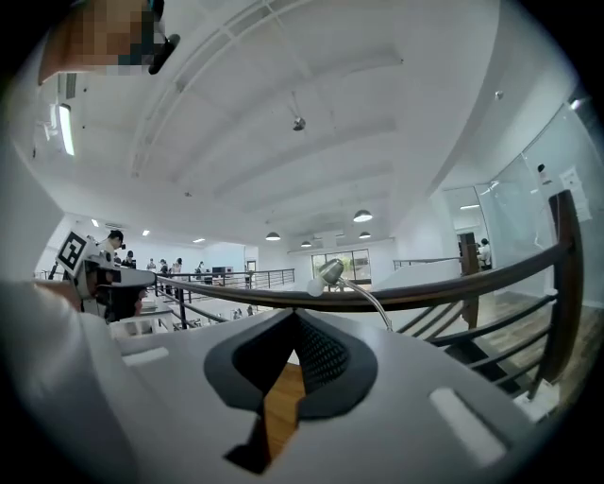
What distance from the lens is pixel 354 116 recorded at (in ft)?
6.925

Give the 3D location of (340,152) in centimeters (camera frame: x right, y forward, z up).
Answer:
(94.6, 306.8, 209.8)

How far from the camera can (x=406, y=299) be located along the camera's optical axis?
400 millimetres

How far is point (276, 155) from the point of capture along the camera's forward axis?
10.124 ft

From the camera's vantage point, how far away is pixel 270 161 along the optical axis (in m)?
3.246

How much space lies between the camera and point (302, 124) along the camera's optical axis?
1.539 m

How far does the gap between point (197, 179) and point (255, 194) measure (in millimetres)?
1898

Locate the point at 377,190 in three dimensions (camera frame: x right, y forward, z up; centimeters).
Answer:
(269.4, 456.4, 174.4)

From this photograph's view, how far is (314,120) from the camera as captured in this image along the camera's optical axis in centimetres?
223.2

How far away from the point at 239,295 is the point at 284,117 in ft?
9.482

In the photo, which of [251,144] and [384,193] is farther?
[384,193]

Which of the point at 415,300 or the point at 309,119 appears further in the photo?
the point at 309,119

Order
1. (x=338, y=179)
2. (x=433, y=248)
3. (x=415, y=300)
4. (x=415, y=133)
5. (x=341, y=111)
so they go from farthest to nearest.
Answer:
(x=338, y=179), (x=433, y=248), (x=341, y=111), (x=415, y=133), (x=415, y=300)

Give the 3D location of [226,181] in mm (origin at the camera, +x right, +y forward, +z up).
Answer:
(-2193, 3786, 1740)

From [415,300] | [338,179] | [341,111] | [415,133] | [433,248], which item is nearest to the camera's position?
[415,300]

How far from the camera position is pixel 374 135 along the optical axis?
2504mm

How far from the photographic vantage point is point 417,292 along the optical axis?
38.9 cm

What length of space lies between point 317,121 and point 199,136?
7.738ft

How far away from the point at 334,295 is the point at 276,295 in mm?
272

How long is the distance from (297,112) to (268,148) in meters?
1.083

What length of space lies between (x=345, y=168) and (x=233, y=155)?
9.566 ft

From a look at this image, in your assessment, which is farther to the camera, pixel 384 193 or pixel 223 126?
pixel 384 193

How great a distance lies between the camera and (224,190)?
4.218 m
